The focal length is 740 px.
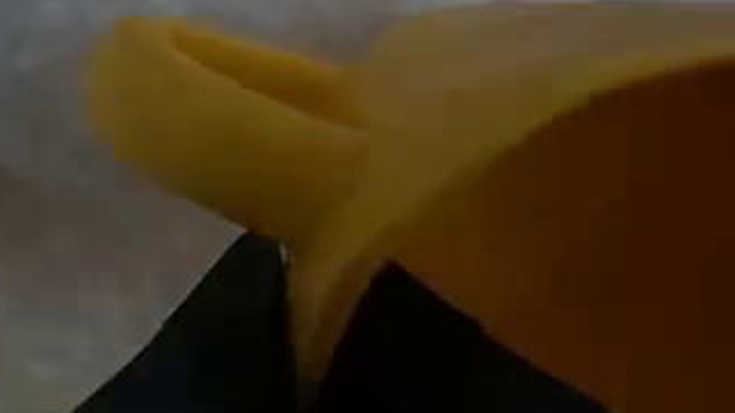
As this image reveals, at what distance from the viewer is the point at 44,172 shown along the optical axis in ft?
0.40

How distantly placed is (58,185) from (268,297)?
2.45 inches

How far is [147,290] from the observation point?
0.456ft

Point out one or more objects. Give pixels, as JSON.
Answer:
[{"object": "yellow mug", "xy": [635, 201]}]

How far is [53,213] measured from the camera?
4.88 inches

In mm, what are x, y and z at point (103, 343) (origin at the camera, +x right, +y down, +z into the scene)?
(-50, 26, 136)

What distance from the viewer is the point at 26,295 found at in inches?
4.86

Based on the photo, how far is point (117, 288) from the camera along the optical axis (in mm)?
135

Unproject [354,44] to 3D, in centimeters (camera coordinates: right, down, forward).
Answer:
(-0.3, -3.1, 14.4)

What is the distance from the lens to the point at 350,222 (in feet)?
0.28

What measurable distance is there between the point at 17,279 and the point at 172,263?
3.0 cm

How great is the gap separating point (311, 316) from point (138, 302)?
70 mm

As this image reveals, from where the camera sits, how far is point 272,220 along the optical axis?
8.8cm

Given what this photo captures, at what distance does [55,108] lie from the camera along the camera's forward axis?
121mm
